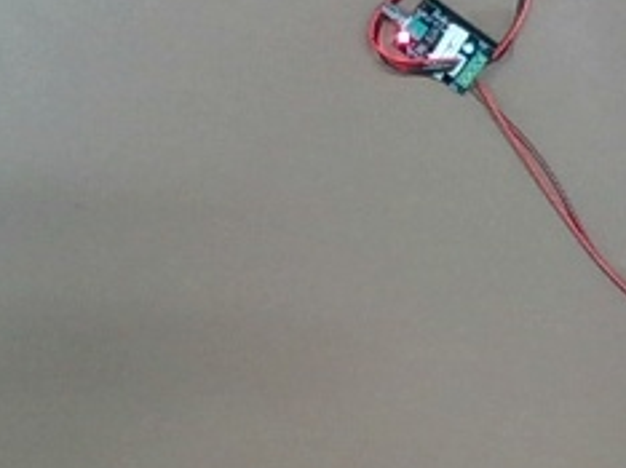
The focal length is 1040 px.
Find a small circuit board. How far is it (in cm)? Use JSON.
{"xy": [434, 36], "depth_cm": 57.1}
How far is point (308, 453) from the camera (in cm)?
60.0
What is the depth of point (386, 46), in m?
0.57
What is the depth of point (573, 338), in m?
0.60
